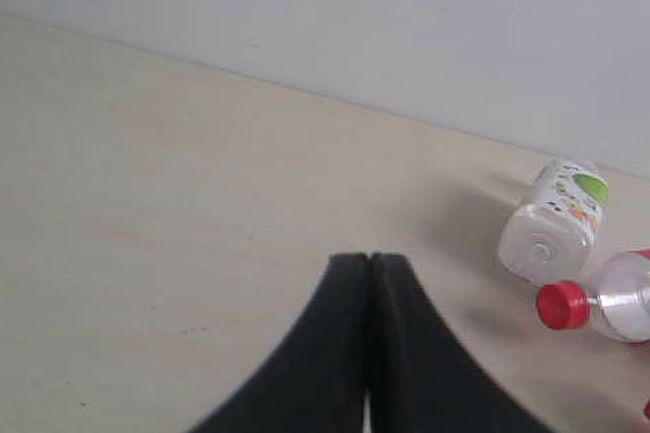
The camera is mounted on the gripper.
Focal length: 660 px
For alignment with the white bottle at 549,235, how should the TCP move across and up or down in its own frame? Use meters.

0.132m to the right, 0.176m down

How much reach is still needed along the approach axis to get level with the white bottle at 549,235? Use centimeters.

32.9cm

